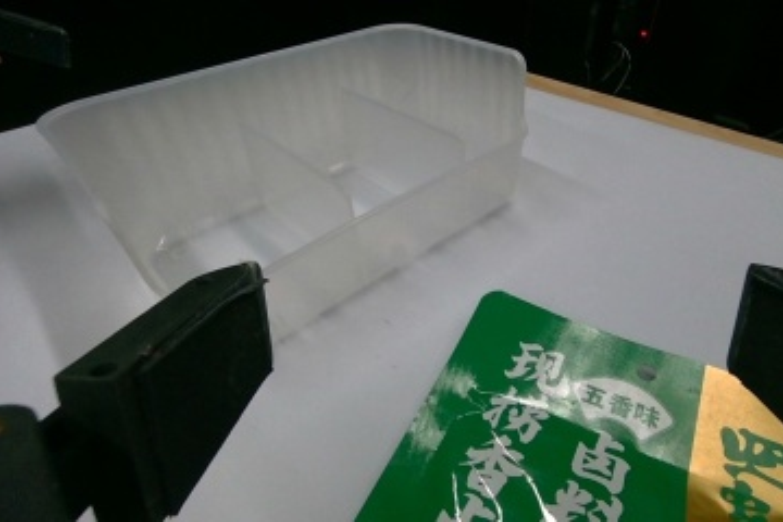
Input: The packet at <577, 427> is the target. Which way does the container at <320, 125> have to move in the image to reach it, right or left?
[1] right [2] left
Output: 1
Input: To reach the container at <320, 125> in this image, which way should the packet at <577, 427> go vertically?
[1] down [2] up
Output: 2
Input: i need to know: does the packet at <577, 427> go farther from the camera or closer to the camera when it's moved to the container at <320, 125>?
[1] closer [2] farther
Output: 2
